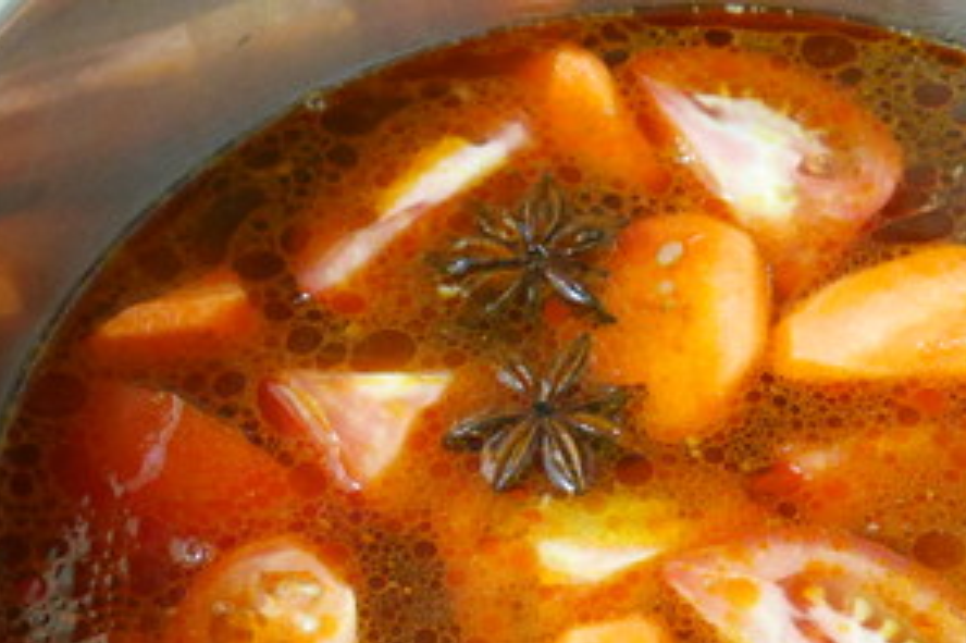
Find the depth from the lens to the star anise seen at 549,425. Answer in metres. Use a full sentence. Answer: The distance between the lens and the star anise seen at 549,425 is 0.489 metres.
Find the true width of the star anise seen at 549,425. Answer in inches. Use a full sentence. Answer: The width of the star anise seen at 549,425 is 1.2 inches.
